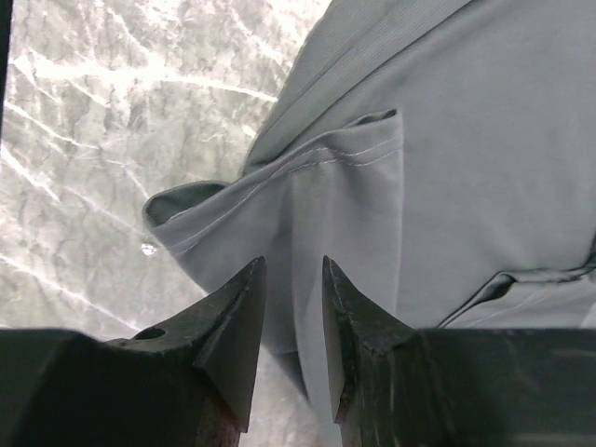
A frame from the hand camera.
The photo places the spot at pixel (399, 15) at a depth of 175 mm.
The Euclidean distance from the spot at pixel (399, 15) to the spot at pixel (123, 152) measures 149 mm.
The depth gap between the spot at pixel (425, 418) and the farther spot at pixel (219, 170) is 152 mm.
Weighing the spot at pixel (523, 276) against the spot at pixel (422, 147) for camera distance, the nearer is the spot at pixel (422, 147).
